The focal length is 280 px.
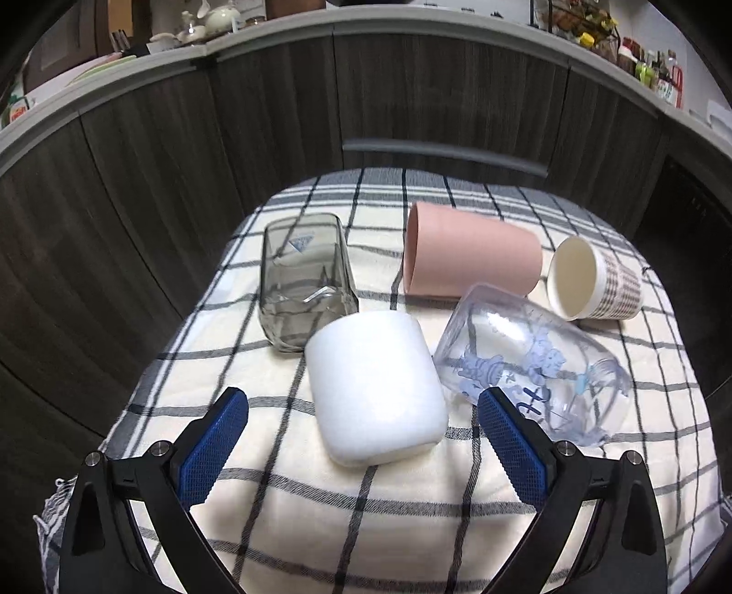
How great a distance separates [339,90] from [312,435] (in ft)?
2.498

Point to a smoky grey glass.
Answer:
(301, 283)

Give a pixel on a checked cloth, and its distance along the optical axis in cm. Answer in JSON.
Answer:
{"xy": [393, 511], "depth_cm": 12.9}

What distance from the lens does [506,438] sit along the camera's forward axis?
80mm

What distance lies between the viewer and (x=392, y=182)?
1.228 ft

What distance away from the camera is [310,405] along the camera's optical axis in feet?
0.572

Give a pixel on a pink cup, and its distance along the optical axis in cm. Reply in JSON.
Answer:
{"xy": [472, 255], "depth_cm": 18.4}

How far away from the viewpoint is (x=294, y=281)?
17.1 centimetres

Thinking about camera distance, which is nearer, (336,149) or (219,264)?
(219,264)

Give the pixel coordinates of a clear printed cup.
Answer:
[530, 360]

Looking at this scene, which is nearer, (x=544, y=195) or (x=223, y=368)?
(x=223, y=368)

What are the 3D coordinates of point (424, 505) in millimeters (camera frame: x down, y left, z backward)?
(113, -35, -130)

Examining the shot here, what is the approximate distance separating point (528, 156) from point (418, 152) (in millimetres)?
317

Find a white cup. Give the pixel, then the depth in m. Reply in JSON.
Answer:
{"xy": [375, 389], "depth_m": 0.117}

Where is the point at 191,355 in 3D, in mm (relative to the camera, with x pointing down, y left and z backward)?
(37, 143, -199)

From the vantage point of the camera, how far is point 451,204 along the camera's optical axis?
1.090 feet

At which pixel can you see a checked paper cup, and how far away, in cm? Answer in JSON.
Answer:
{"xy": [594, 278], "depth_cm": 16.4}

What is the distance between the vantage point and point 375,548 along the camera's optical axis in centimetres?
11.4

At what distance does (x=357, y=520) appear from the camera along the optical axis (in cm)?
12.6

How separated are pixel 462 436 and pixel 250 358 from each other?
159 mm

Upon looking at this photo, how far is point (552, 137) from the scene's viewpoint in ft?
1.730

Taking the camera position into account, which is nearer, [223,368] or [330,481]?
[330,481]

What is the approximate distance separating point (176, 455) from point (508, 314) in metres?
0.157
